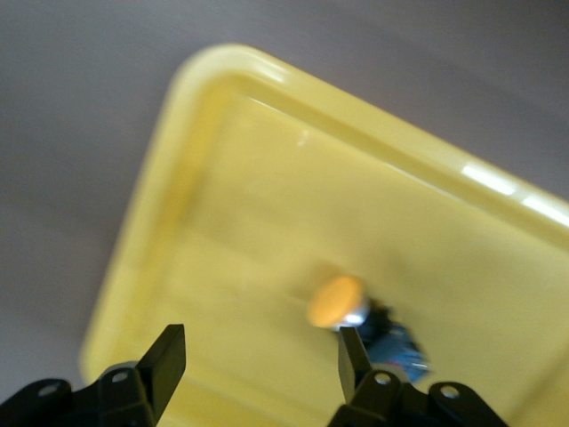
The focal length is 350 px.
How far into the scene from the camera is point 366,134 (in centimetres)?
18.9

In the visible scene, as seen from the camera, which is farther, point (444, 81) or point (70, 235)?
point (70, 235)

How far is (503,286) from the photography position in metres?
0.231

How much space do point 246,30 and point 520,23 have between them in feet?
0.505

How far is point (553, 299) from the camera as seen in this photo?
23.0 cm

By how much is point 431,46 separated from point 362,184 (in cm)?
8.8

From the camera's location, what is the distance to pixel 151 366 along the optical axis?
0.392ft

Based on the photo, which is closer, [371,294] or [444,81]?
[444,81]

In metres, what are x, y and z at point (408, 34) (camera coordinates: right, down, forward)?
(0.070, -0.103, 0.195)

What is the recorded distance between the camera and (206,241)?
23.9 centimetres

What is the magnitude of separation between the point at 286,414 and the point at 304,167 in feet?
0.648

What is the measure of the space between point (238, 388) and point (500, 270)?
0.211 metres

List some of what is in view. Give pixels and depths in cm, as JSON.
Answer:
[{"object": "yellow-capped button", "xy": [356, 316], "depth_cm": 21.2}]

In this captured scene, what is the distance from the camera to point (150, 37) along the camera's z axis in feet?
0.682

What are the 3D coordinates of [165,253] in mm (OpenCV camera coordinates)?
(-83, 26, 235)

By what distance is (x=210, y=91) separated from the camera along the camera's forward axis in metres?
0.189

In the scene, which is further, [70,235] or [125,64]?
[70,235]

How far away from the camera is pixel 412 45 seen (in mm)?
197
